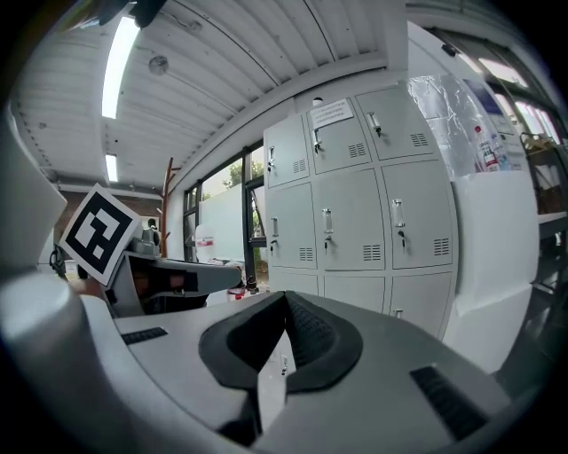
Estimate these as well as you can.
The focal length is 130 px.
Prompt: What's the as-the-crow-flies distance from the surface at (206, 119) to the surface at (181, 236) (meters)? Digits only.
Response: 3.02

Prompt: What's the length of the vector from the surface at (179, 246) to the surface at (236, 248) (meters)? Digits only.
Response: 2.37

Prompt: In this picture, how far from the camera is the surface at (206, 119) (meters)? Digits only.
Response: 1.53

